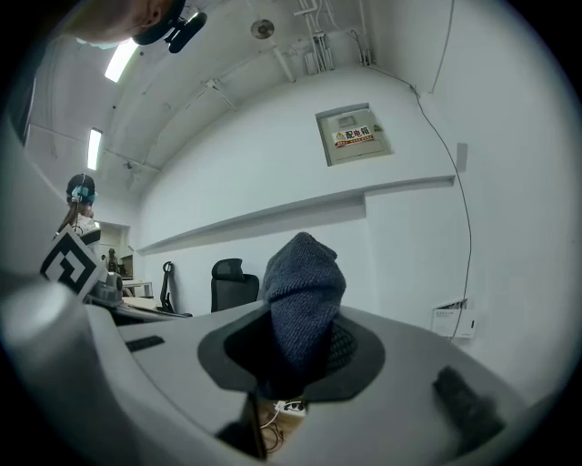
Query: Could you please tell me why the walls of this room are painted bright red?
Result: They aren't red; they're white.
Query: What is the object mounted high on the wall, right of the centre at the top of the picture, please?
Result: It is a grey panel or box with a label bearing Chinese characters.
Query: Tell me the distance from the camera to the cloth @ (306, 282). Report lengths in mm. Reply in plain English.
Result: 75 mm from the camera.
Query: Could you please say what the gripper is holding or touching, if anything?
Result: The gripper appears to be holding a bunched-up dark blue-grey cloth.
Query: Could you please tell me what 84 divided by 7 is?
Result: It is 12.
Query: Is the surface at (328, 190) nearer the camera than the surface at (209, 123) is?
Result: yes
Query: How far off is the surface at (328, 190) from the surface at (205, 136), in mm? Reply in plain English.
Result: Roughly 2024 mm.
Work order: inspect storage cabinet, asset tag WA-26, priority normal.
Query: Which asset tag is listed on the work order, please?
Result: WA-26
